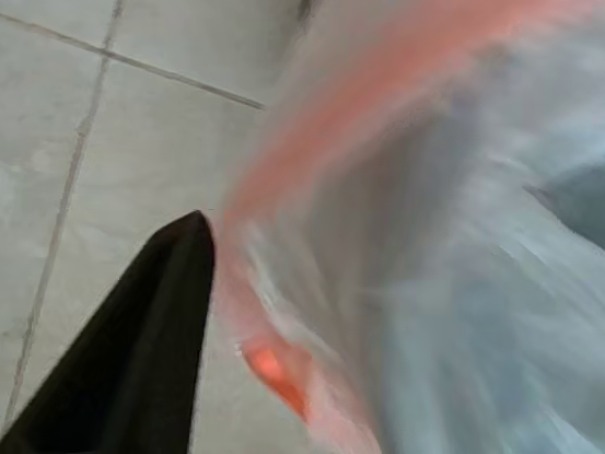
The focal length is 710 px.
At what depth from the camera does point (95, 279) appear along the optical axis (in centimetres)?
43.9

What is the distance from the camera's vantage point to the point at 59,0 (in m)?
0.37

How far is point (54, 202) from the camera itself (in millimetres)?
415

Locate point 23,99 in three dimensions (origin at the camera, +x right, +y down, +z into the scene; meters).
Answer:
(-0.144, -0.066, 0.390)

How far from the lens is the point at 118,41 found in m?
0.39

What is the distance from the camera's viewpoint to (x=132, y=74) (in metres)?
0.39

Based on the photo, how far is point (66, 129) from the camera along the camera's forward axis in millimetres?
399

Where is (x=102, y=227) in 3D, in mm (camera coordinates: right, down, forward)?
(-114, 1, 425)

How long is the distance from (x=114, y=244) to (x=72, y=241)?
23mm

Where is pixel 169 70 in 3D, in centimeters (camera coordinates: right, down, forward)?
(-7.0, -8.3, 39.4)

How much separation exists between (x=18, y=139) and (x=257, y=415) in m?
0.24

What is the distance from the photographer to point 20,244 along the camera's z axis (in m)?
0.42

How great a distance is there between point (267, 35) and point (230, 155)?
0.234 feet

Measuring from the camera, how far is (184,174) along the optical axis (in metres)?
0.42

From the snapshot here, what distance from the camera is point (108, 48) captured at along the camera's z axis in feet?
1.26
